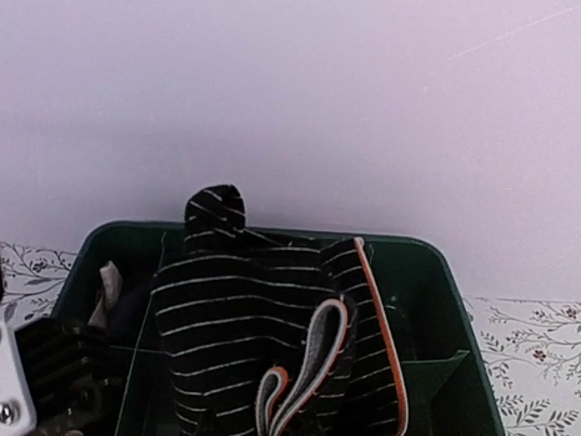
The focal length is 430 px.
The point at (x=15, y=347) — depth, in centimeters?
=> Somewhere near 10.3 cm.
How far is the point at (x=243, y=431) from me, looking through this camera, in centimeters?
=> 8.0 cm, roughly.
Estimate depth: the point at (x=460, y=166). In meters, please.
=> Estimated at 0.344 m.
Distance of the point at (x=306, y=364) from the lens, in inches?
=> 3.3 in.
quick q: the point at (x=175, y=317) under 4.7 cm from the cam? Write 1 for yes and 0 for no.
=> 0
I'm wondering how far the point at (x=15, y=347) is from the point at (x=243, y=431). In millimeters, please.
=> approx 75 mm
